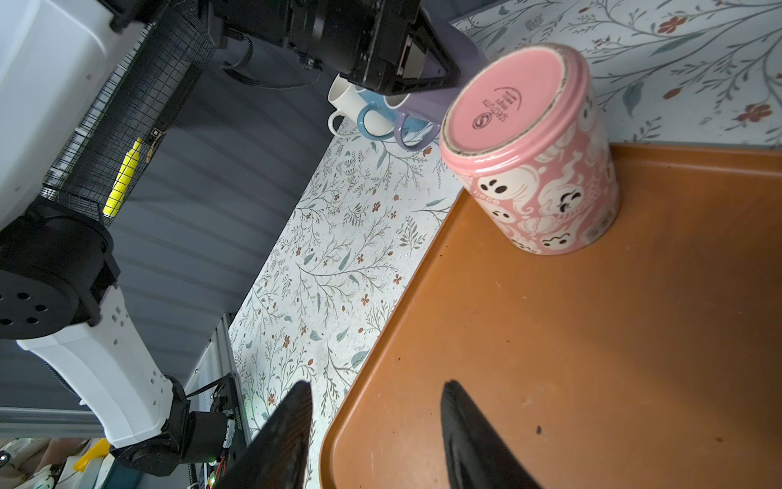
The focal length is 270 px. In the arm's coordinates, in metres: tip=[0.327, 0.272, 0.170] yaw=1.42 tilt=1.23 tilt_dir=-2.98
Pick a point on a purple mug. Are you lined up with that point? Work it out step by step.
Purple mug: pixel (427, 104)
Spot straight below the gripper: (523, 424)
Error right in the picture ≈ 0.017 m (measured parallel to the ground, though from here the point appears left of the landing spot)
Error up in the picture ≈ 0.248 m
Picture right, in the arm's axes = (cos(yaw), sin(yaw)) = (cos(1.42), sin(1.42)) = (0.150, 0.989)
Picture up, in the arm's axes = (-sin(yaw), cos(yaw)) = (-0.989, 0.150)
Move = error right × picture right + error up × picture up = 0.017 × (0.150, 0.989) + 0.248 × (-0.989, 0.150) = (-0.243, 0.054) m
New position = tip + move = (0.327, 0.272) + (-0.243, 0.054) = (0.084, 0.326) m
Length of the move = √((-0.243)² + 0.054²) = 0.249 m
Lined up (within 0.02 m)? 0.249 ≥ 0.02, so no
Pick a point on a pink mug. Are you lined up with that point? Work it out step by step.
Pink mug: pixel (522, 141)
Spot straight below the gripper: (523, 424)
Error right in the picture ≈ 0.072 m
Error up in the picture ≈ 0.103 m
Picture right, in the arm's axes = (cos(yaw), sin(yaw)) = (cos(1.42), sin(1.42)) = (0.150, 0.989)
Picture up, in the arm's axes = (-sin(yaw), cos(yaw)) = (-0.989, 0.150)
Move = error right × picture right + error up × picture up = 0.072 × (0.150, 0.989) + 0.103 × (-0.989, 0.150) = (-0.091, 0.087) m
New position = tip + move = (0.327, 0.272) + (-0.091, 0.087) = (0.236, 0.359) m
Length of the move = √((-0.091)² + 0.087²) = 0.126 m
Lined up (within 0.02 m)? 0.126 ≥ 0.02, so no
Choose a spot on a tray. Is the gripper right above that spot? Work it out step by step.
Tray: pixel (617, 343)
Spot straight below the gripper: (523, 424)
Error right in the picture ≈ 0.070 m
Error up in the picture ≈ 0.036 m
Picture right, in the arm's axes = (cos(yaw), sin(yaw)) = (cos(1.42), sin(1.42)) = (0.150, 0.989)
Picture up, in the arm's axes = (-sin(yaw), cos(yaw)) = (-0.989, 0.150)
Move = error right × picture right + error up × picture up = 0.070 × (0.150, 0.989) + 0.036 × (-0.989, 0.150) = (-0.025, 0.075) m
New position = tip + move = (0.327, 0.272) + (-0.025, 0.075) = (0.302, 0.347) m
Length of the move = √((-0.025)² + 0.075²) = 0.079 m
Lined up (within 0.02 m)? 0.079 ≥ 0.02, so no
